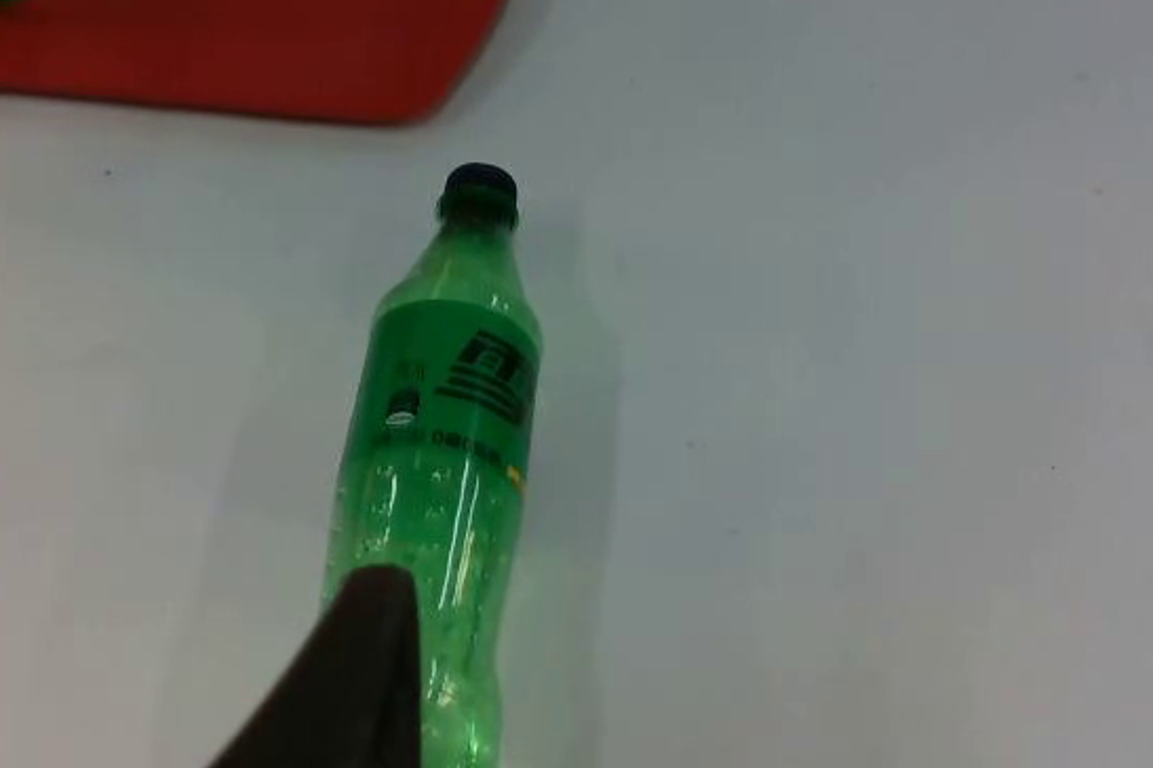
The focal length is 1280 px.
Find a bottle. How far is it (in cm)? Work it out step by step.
Location: (439, 442)
Opposite edges: (345, 455), (525, 474)
Size in the image = sqrt((525 - 345)^2 + (474 - 455)^2) = 181 px
Physical size ≈ 5.7 cm
Depth = focal length * physical size / size in the image = 1280 * 5.7 / 181 = 40.3 cm
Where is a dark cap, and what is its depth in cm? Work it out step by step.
Location: (481, 190)
Opposite edges: (445, 188), (516, 197)
Size in the image = sqrt((516 - 445)^2 + (197 - 188)^2) = 72 px
Physical size ≈ 2.7 cm
Depth = focal length * physical size / size in the image = 1280 * 2.7 / 72 = 48.0 cm
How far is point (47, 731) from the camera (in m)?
0.397
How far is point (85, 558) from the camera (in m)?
0.435
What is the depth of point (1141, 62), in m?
0.592
